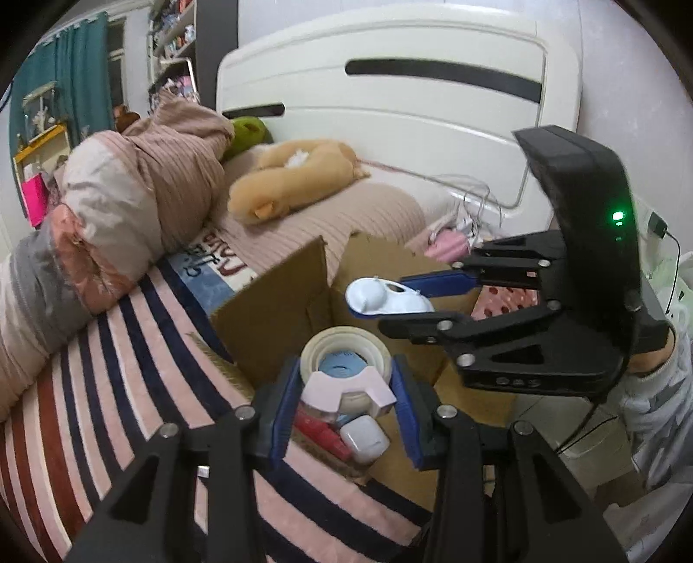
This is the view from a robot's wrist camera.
From the look of it, the surface at (337, 302) is 29.9 cm from the camera.
From the look of it, the surface at (377, 85) is 54.3 cm from the camera.
The camera is separated from the surface at (364, 85) by 56.5 cm.
From where the picture was taken, the surface at (558, 250) is about 13.0 cm away.
The straight-line distance between the surface at (558, 250) and the surface at (364, 85) is 70.1 cm.
